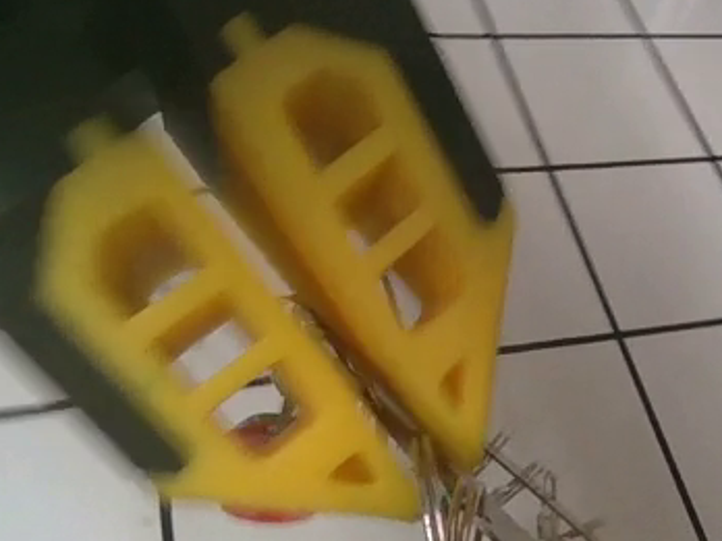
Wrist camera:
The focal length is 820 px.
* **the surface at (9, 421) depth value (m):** 0.302
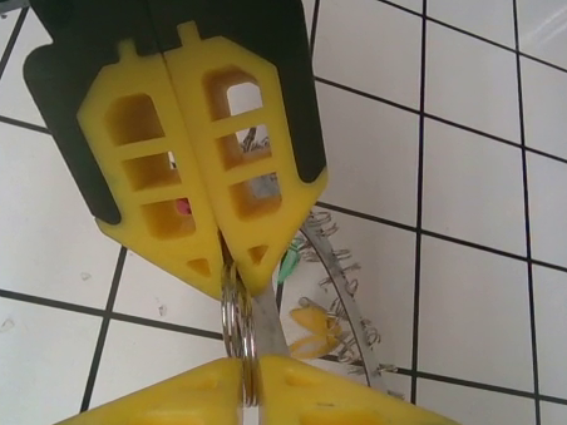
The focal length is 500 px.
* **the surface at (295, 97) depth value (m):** 0.094
